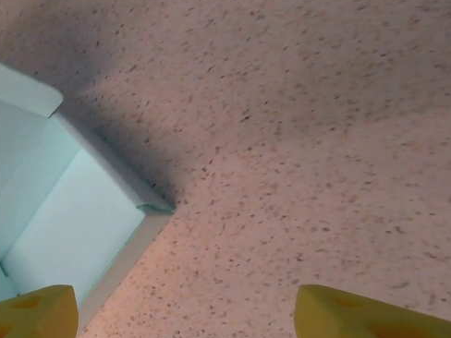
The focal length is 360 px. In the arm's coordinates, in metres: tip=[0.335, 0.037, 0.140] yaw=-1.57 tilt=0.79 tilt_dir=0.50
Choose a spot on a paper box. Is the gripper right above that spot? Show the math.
Paper box: pixel (3, 192)
Spot straight below the gripper: (284, 271)
Error right in the picture ≈ -0.193 m
Error up in the picture ≈ 0.054 m
Picture right, in the arm's axes = (cos(yaw), sin(yaw)) = (cos(-1.57), sin(-1.57)) = (0.001, -1.000)
Picture up, in the arm's axes = (-sin(yaw), cos(yaw)) = (1.000, 0.001)
Move = error right · picture right + error up · picture up = -0.193 · (0.001, -1.000) + 0.054 · (1.000, 0.001) = (0.054, 0.193) m
New position = tip + move = (0.335, 0.037) + (0.054, 0.193) = (0.389, 0.230) m
Length of the move = √(0.054² + 0.193²) = 0.200 m
Lined up (within 0.02 m)? 0.200 ≥ 0.02, so no
